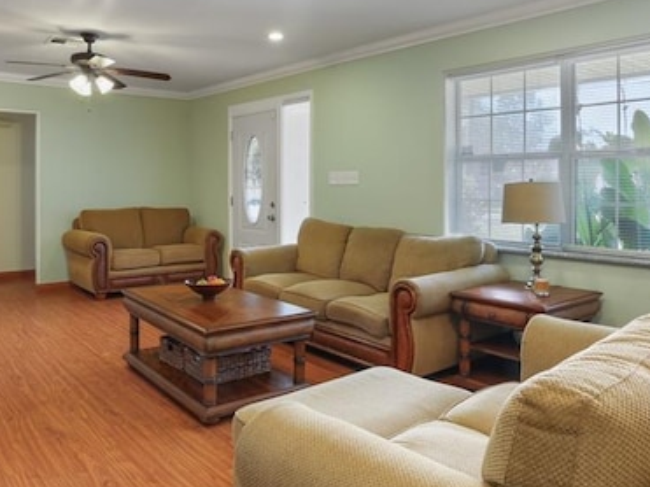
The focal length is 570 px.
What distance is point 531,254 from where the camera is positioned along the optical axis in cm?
364

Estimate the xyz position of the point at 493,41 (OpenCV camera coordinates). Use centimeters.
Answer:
(121, -146, 398)

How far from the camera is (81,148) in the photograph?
662cm

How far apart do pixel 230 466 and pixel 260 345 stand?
75 cm

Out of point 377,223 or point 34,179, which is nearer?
point 377,223

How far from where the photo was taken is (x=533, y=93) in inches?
153

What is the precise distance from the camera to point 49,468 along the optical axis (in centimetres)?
255

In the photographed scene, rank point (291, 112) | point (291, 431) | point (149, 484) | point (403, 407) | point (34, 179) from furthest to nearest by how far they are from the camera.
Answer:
1. point (34, 179)
2. point (291, 112)
3. point (149, 484)
4. point (403, 407)
5. point (291, 431)

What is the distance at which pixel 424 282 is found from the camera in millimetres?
3444

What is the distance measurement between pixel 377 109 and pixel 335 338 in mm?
2041

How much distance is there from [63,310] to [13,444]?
2.96m

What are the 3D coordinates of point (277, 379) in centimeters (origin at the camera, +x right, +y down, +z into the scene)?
(-28, 80, 345)

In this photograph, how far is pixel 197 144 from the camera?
738 centimetres

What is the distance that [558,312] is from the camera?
10.5 ft

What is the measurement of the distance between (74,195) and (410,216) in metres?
4.20

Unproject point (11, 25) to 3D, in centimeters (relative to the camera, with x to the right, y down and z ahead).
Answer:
(-235, -163, 406)

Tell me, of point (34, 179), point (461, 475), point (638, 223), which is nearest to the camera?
point (461, 475)

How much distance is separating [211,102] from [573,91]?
461 centimetres

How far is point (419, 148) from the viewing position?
4.50 metres

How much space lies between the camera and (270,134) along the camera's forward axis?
605cm

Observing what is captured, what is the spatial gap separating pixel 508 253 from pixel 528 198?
0.77 m

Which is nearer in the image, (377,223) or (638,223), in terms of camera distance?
(638,223)
